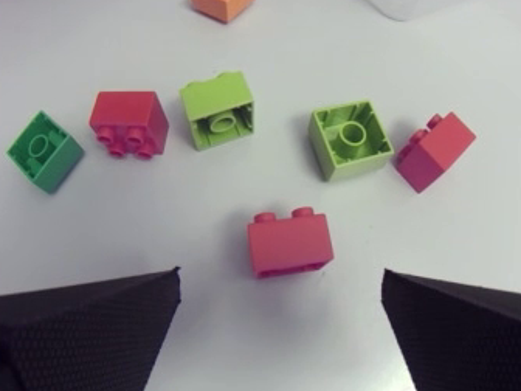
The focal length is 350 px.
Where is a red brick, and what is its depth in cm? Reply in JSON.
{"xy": [290, 242], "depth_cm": 13.5}
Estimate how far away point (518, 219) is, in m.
0.179
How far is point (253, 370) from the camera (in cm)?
14.4
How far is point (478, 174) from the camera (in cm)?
18.7
